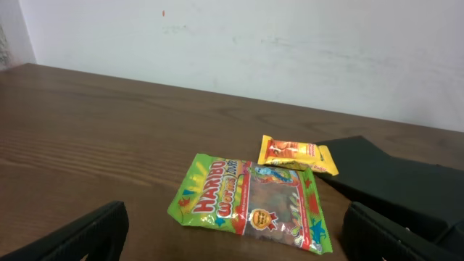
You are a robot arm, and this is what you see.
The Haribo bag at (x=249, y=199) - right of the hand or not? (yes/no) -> Yes
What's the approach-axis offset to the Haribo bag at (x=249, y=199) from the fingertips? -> 6.1 inches.
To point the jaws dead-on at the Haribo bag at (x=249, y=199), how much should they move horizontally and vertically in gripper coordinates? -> 0.8 inches right and 5.3 inches down.
